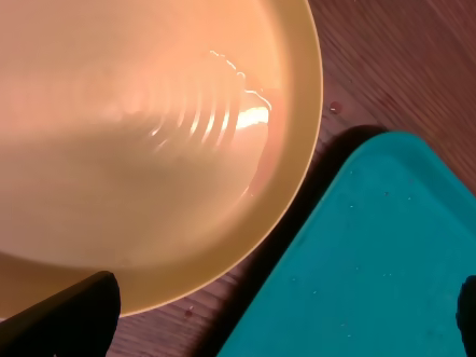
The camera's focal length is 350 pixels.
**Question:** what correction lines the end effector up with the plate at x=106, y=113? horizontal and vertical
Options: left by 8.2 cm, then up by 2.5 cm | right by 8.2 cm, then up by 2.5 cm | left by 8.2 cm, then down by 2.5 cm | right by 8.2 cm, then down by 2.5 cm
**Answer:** left by 8.2 cm, then up by 2.5 cm

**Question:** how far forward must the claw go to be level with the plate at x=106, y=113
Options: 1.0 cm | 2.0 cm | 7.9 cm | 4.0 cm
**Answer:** 7.9 cm

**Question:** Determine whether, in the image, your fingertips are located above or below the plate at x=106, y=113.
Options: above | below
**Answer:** below

